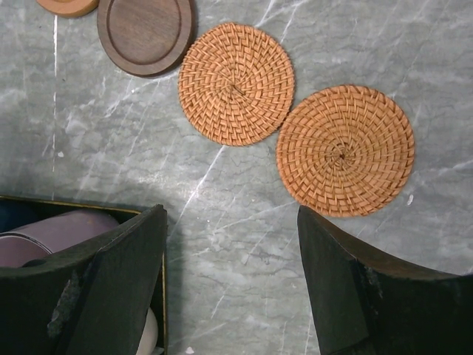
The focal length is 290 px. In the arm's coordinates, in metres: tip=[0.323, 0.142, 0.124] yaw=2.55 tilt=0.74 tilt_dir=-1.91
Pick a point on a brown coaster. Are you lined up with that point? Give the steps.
Brown coaster: pixel (345, 148)
Where the gripper would land, going straight down: (264, 177)
Error right in the image ≈ 0.065 m
Error up in the image ≈ 0.027 m
Image right, in the arm's axes = (cos(yaw), sin(yaw)) = (cos(2.55), sin(2.55)) = (-0.830, 0.558)
Image up, in the arm's axes = (-sin(yaw), cos(yaw)) = (-0.558, -0.830)
Move = error right × image right + error up × image up = 0.065 × (-0.830, 0.558) + 0.027 × (-0.558, -0.830) = (-0.069, 0.014) m
Target = tip + move = (0.323, 0.142) + (-0.069, 0.014) = (0.254, 0.156) m
Length of the move = √((-0.069)² + 0.014²) = 0.070 m
Lined up (within 0.02 m)? 0.070 ≥ 0.02, so no
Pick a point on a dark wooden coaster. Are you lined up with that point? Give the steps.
Dark wooden coaster: pixel (145, 36)
Where the gripper would land, going straight down: (264, 177)
Error right in the image ≈ -0.104 m
Error up in the image ≈ 0.121 m
Image right, in the arm's axes = (cos(yaw), sin(yaw)) = (cos(2.55), sin(2.55)) = (-0.830, 0.558)
Image up, in the arm's axes = (-sin(yaw), cos(yaw)) = (-0.558, -0.830)
Move = error right × image right + error up × image up = -0.104 × (-0.830, 0.558) + 0.121 × (-0.558, -0.830) = (0.019, -0.158) m
Target = tip + move = (0.323, 0.142) + (0.019, -0.158) = (0.342, -0.016) m
Length of the move = √(0.019² + (-0.158)²) = 0.159 m
Lined up (within 0.02 m)? 0.159 ≥ 0.02, so no
